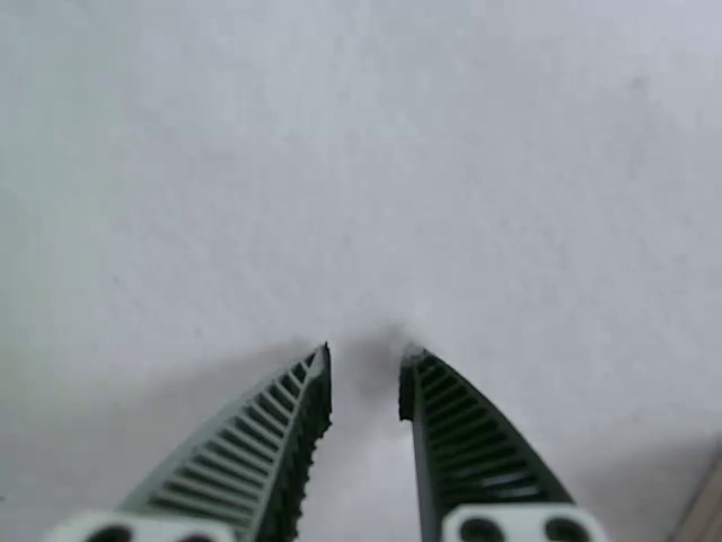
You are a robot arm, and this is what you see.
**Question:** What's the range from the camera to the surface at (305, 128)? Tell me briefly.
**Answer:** The depth of the surface at (305, 128) is 12cm.

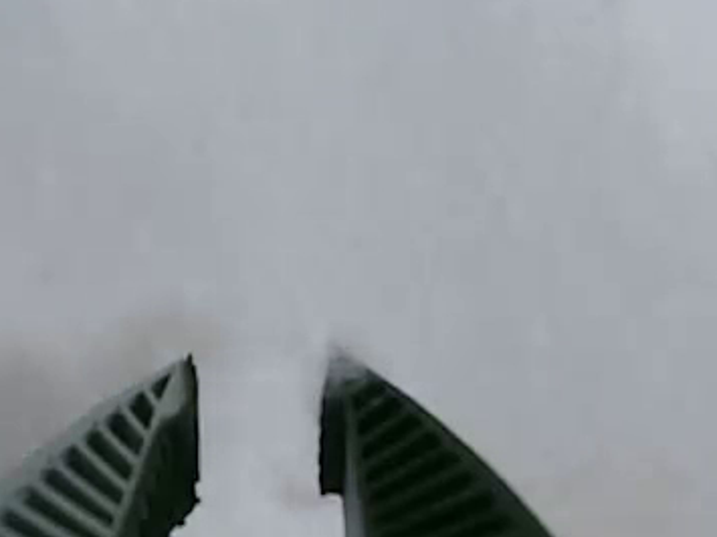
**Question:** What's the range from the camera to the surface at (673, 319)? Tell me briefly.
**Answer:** The depth of the surface at (673, 319) is 15cm.

